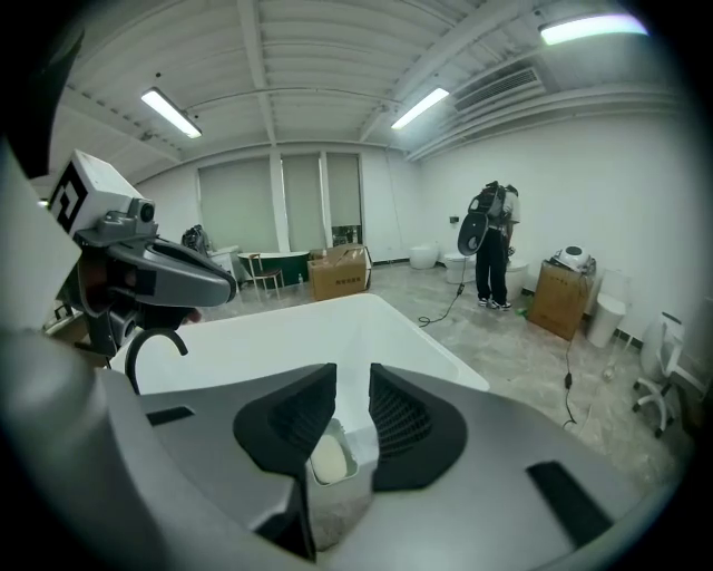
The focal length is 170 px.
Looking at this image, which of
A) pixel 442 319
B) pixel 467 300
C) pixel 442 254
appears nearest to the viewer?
pixel 442 319

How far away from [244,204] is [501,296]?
15.043 ft

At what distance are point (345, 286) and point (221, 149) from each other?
359.3 centimetres

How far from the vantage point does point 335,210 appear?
3.57 metres

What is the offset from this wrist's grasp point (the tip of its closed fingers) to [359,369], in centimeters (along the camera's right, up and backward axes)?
(2.1, -44.3, -77.3)

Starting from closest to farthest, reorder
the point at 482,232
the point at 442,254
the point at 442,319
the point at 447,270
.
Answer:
the point at 482,232, the point at 442,319, the point at 447,270, the point at 442,254

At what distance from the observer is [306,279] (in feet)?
10.30

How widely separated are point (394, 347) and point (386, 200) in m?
3.74

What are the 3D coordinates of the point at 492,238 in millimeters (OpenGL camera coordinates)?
(1423, 451, -1449)

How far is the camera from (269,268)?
9.027ft

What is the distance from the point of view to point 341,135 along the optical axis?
2.77 m

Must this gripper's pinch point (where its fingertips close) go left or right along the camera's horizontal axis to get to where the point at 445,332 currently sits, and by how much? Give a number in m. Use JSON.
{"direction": "right", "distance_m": 0.851}

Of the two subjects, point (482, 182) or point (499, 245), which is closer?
point (499, 245)

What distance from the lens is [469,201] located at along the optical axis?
2.62 metres

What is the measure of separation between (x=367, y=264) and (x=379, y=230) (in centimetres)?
178.0

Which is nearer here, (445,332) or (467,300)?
(445,332)

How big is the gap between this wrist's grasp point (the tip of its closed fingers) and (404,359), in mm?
582

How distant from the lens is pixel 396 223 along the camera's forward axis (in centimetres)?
388.6

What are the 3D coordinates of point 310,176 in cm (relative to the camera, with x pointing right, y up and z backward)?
(-99.4, 223.8, -320.3)

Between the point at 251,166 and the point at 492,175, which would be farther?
the point at 251,166

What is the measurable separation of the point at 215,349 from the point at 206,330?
10.9 cm

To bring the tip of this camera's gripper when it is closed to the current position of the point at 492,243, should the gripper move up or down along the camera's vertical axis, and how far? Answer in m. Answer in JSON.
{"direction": "up", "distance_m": 0.450}

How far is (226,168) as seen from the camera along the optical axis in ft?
8.50

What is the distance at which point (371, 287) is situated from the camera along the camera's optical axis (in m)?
2.74

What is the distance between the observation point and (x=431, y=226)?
12.198 feet

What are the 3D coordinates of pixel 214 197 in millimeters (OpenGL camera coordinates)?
(-2972, 1741, -2680)

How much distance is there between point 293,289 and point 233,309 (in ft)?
3.37
